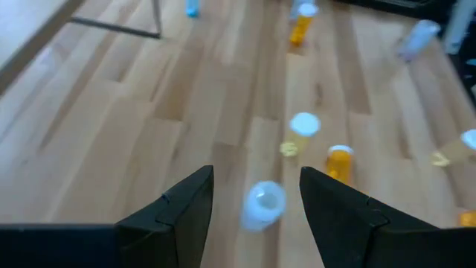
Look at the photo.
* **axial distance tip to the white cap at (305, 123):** 144 millimeters
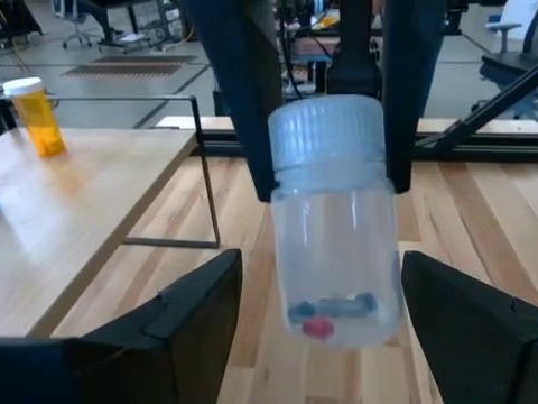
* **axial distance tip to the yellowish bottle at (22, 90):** 197 millimeters
